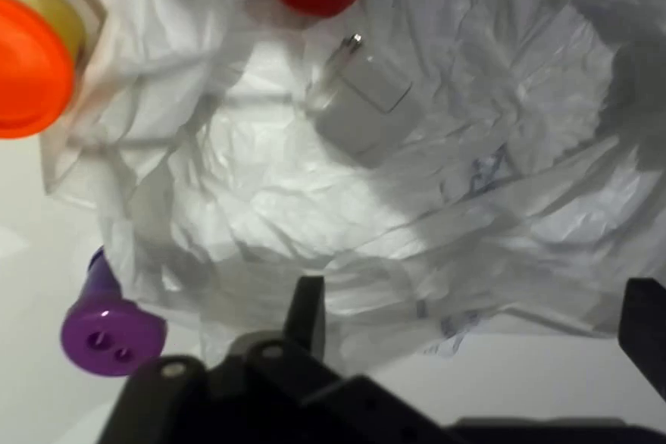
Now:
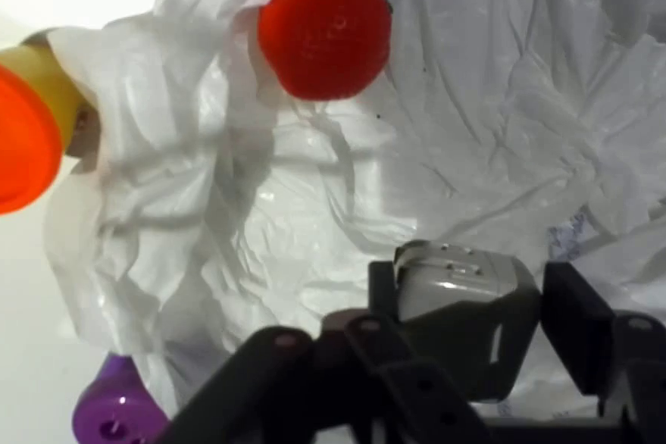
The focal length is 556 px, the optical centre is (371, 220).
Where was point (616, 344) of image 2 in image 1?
on the gripper
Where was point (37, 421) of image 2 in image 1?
[7, 345]
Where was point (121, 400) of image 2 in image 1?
[104, 313]
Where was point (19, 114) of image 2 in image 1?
[37, 50]
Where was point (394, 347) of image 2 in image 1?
on the gripper
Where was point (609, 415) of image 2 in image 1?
on the gripper
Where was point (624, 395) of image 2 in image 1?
on the gripper
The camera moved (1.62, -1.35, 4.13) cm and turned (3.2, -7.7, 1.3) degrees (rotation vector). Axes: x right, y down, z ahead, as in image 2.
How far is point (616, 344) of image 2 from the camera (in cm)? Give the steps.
Match in image 1: it moves with the camera, so can't triangulate
Depth ≈ 11.8 cm
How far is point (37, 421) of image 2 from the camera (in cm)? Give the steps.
Match in image 1: (7, 345)
Lens distortion: small
Corrected for the turn = (7, 345) rotated by (-3.2, 7.7, -1.3) degrees = (105, 375)
Disparity in x = 105 - 37 = 68 px
Pixels from centre = 105 - 371 = -266 px
Depth = (focal length · move right - pixels from centre · move ahead) / disparity = (556 · 1.62 - (-266) · 4.13) / 68 = (900.72 - (-1098.58)) / 68 = 1999.3 / 68 = 29.4 cm
